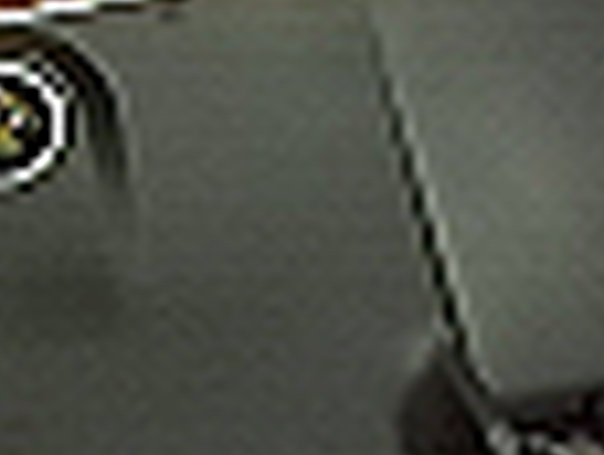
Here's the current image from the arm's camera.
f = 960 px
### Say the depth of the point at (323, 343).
About 17.0 inches.

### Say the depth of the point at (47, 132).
About 17.2 inches.

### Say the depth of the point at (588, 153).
About 19.6 inches.

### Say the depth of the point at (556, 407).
About 17.8 inches.

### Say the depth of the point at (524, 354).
About 18.1 inches.

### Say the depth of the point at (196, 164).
About 17.6 inches.

